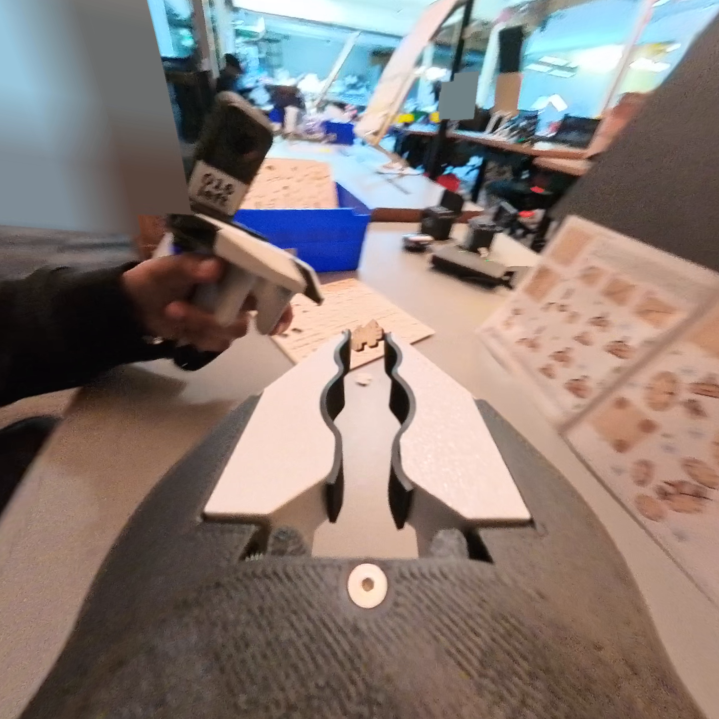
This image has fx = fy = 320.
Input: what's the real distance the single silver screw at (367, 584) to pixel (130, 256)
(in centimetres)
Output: 132.0 centimetres.
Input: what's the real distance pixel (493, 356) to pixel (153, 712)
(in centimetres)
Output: 41.3 centimetres.
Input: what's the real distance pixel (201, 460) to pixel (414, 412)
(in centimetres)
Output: 5.4 centimetres.
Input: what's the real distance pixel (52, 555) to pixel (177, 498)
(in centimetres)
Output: 22.4 centimetres.
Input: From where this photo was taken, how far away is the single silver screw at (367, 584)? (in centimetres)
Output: 5.2 centimetres.
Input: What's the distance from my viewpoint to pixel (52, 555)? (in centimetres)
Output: 20.4 centimetres.
